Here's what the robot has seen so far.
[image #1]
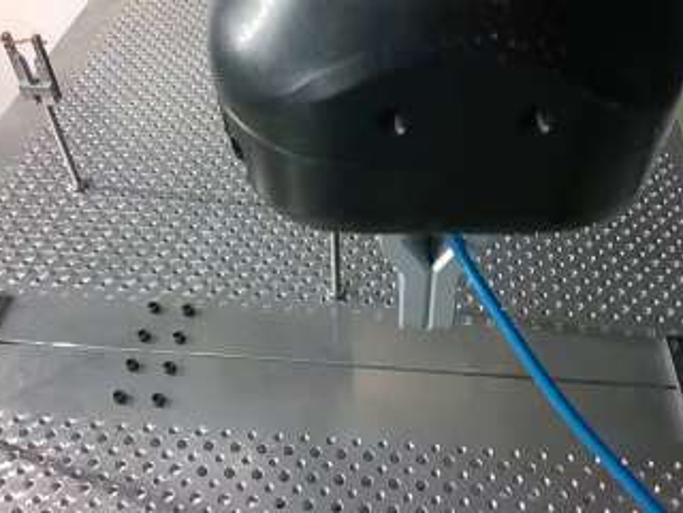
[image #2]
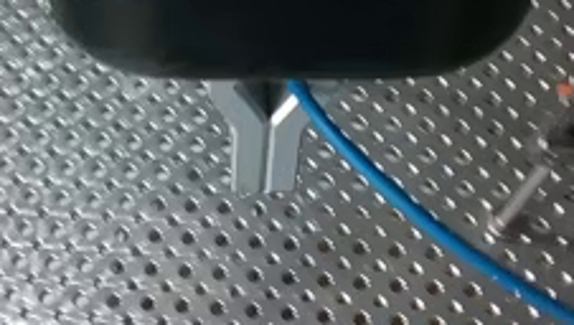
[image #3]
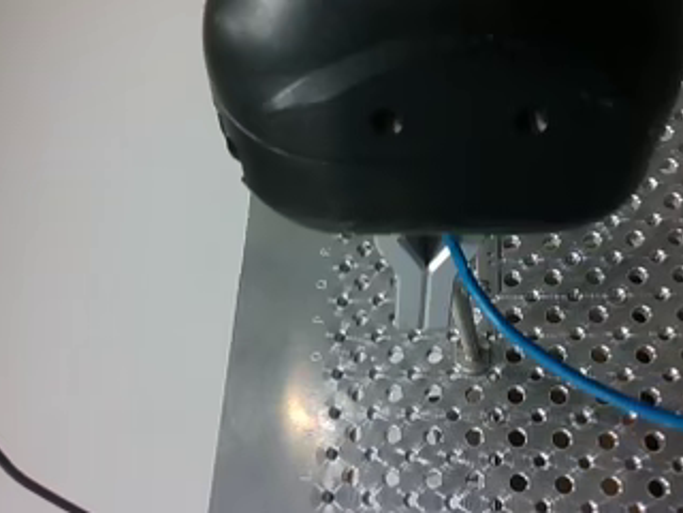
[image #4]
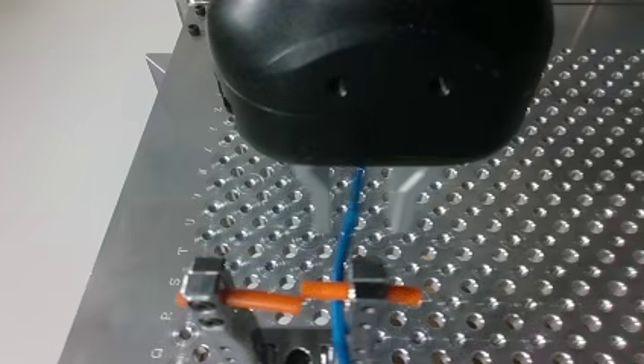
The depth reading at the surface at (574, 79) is 34.6 centimeters.
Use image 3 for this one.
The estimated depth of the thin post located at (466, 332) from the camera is 29.5 centimeters.
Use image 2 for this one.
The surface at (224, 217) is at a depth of 45.4 centimeters.
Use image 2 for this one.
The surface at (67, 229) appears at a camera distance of 45.0 centimeters.
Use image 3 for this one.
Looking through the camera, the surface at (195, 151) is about 42.3 centimeters away.
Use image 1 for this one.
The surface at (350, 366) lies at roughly 53.8 centimeters from the camera.
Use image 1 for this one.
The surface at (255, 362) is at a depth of 54.1 centimeters.
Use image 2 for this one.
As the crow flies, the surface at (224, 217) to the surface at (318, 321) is 7.9 centimeters.
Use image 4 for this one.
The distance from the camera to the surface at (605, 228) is 26.7 centimeters.
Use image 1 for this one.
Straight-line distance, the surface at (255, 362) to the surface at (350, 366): 8.0 centimeters.
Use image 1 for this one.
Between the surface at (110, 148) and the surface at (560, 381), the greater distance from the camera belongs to the surface at (110, 148).
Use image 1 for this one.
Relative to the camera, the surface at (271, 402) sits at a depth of 51.4 centimeters.
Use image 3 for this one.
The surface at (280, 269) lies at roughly 36.9 centimeters from the camera.
